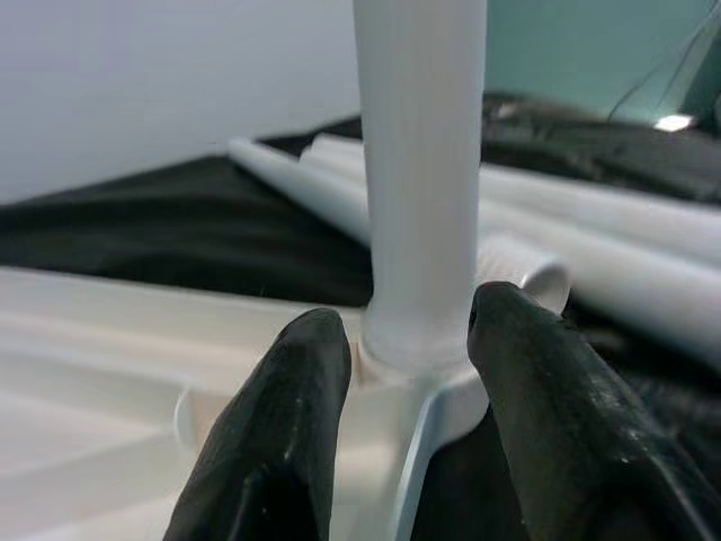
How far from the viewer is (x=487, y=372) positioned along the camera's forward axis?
3.42 inches

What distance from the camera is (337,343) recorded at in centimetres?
8.5

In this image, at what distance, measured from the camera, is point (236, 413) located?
0.213 ft

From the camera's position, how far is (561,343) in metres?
0.073

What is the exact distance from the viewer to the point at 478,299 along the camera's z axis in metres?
0.098

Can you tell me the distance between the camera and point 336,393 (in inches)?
3.01

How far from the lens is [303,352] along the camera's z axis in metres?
0.076

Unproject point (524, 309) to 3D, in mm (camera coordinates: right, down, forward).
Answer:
(30, 7, 84)

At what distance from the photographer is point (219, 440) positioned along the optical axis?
6.2 cm

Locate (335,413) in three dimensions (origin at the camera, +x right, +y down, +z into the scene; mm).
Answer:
(-5, 24, 76)

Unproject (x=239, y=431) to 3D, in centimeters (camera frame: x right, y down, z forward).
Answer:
(-1.7, 2.2, 6.1)

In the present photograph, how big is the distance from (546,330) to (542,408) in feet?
0.055

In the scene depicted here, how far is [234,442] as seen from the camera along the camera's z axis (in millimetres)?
60

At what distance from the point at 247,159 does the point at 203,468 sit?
48.5 cm
